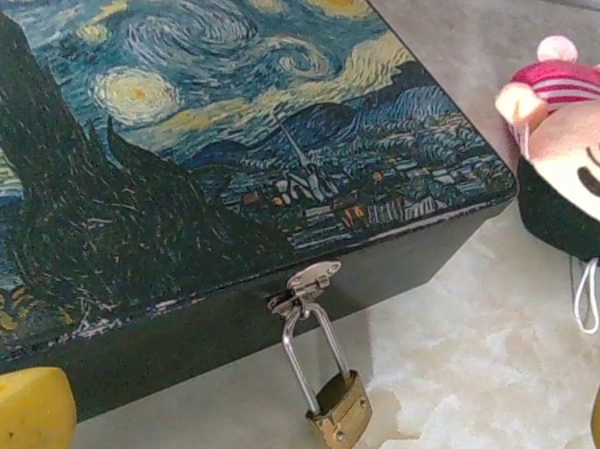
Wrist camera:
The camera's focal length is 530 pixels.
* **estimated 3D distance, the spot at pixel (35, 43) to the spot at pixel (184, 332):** 12.7 cm
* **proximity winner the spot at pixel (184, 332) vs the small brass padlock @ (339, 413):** the spot at pixel (184, 332)
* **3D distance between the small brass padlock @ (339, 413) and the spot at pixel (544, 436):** 12.4 cm
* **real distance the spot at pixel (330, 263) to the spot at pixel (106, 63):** 11.9 cm
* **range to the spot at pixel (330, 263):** 18.9 cm
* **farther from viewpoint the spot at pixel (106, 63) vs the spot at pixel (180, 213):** the spot at pixel (106, 63)
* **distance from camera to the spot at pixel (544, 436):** 26.7 cm
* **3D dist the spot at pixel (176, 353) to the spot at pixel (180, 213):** 5.4 cm
